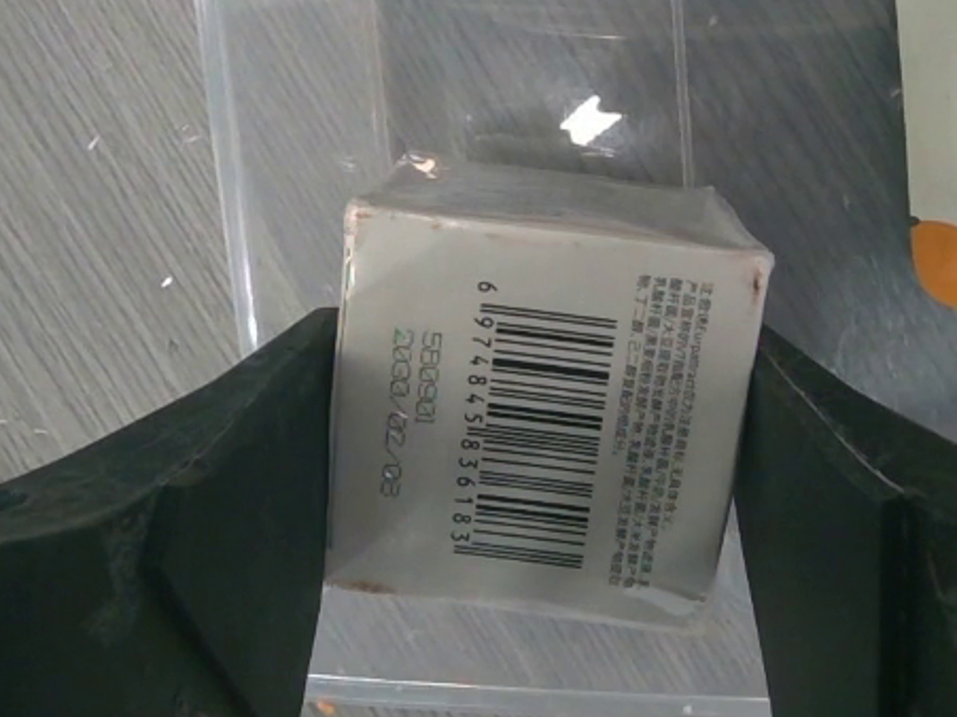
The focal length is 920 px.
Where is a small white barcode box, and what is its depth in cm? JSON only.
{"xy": [554, 291], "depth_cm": 12.1}
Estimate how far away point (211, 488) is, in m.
0.08
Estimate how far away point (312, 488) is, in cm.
7.8
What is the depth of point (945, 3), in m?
0.16
